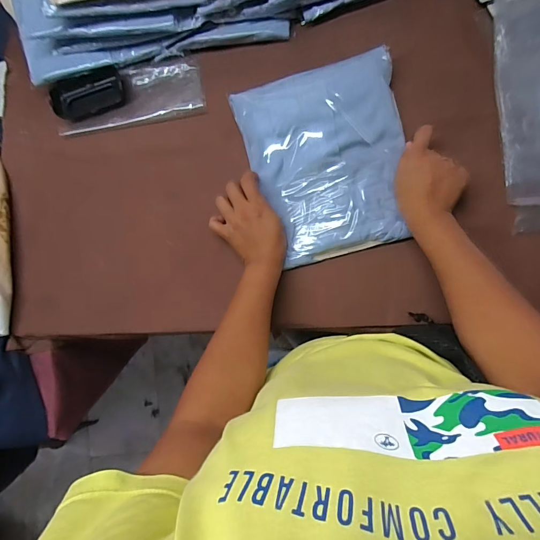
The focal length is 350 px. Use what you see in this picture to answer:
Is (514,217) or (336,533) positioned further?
(514,217)

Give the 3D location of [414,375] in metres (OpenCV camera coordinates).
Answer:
(0.126, 0.092, 0.304)

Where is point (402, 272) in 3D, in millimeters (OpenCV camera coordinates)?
(177, 3, 465)

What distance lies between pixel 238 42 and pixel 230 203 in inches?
10.05

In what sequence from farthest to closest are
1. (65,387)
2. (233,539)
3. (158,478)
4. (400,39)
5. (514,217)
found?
1. (65,387)
2. (400,39)
3. (514,217)
4. (158,478)
5. (233,539)

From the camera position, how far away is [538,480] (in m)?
0.165

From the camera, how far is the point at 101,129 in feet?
1.786

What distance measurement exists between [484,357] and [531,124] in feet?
1.074

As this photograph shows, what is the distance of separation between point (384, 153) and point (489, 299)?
22.8cm

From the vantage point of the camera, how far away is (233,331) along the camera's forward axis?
376 mm

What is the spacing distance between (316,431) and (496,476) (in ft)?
0.287

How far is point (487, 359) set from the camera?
1.066ft

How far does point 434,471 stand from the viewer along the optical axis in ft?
0.576

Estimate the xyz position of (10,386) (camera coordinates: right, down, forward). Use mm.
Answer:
(-397, 178, 533)

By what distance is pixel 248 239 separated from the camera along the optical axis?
449mm

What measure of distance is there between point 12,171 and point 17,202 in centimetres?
6.1

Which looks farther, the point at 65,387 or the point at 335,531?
the point at 65,387

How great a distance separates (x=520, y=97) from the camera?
1.487ft

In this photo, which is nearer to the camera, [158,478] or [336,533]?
[336,533]

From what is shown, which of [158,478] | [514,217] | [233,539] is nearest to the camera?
[233,539]

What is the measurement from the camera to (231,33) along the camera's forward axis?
512 millimetres

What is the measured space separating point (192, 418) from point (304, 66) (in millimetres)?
499

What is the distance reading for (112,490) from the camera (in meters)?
0.213
